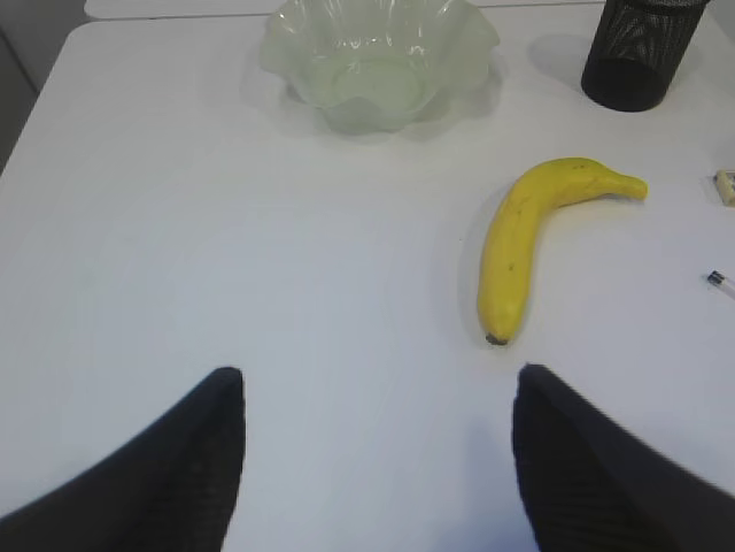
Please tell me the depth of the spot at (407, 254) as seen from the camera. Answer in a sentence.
The camera sees the spot at (407, 254) at a depth of 43.4 centimetres.
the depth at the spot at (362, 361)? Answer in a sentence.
Relative to the camera, the spot at (362, 361) sits at a depth of 37.7 centimetres.
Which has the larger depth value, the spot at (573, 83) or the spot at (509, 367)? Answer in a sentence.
Checking the spot at (573, 83) against the spot at (509, 367), the farther from the camera turns out to be the spot at (573, 83).
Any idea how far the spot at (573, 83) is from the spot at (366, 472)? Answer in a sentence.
The segment joining the spot at (573, 83) and the spot at (366, 472) has a length of 43.2 centimetres.
